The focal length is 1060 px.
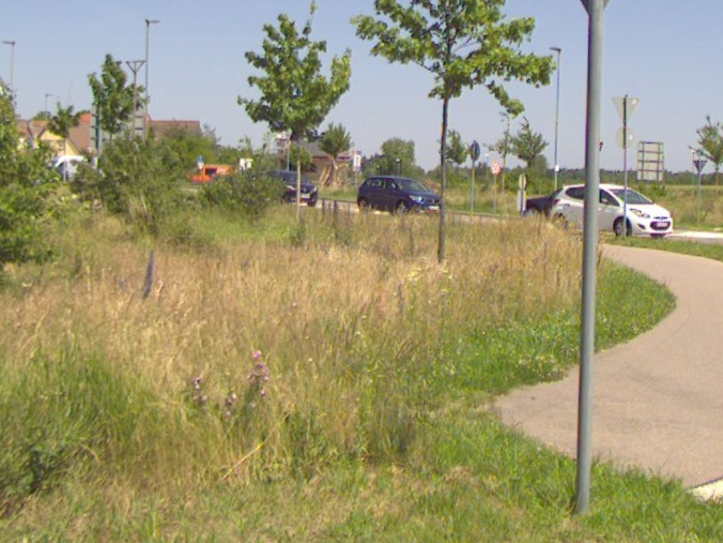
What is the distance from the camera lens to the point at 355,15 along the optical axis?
51.9 feet

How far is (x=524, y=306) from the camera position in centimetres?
1155

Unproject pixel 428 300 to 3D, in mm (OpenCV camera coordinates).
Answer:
(595, 241, 9611)

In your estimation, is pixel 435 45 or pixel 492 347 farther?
pixel 435 45

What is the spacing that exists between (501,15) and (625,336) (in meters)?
6.56

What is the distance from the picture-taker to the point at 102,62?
138 ft

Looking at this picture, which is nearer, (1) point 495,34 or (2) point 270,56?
(1) point 495,34

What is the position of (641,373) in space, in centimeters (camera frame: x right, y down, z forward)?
(225, 78, 873)

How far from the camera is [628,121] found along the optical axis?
95.3 feet

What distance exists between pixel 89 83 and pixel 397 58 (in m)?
28.9

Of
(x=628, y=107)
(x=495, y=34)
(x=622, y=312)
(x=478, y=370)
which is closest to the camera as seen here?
(x=478, y=370)

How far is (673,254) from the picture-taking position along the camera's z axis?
24151 mm

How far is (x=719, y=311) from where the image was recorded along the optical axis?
43.0 feet

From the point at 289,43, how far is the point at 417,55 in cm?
1467

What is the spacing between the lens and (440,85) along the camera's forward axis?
16.7 m

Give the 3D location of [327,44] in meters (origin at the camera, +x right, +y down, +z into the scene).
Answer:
(-0.98, -6.30, 30.24)

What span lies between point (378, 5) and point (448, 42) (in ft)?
4.16

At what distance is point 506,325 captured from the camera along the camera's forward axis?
10.5 metres

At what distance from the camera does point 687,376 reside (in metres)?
8.66

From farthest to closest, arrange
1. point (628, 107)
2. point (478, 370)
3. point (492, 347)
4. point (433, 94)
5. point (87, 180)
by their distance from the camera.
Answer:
point (628, 107) → point (87, 180) → point (433, 94) → point (492, 347) → point (478, 370)

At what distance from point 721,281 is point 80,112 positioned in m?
50.0

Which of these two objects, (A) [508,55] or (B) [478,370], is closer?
(B) [478,370]

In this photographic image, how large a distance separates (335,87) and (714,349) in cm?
2012
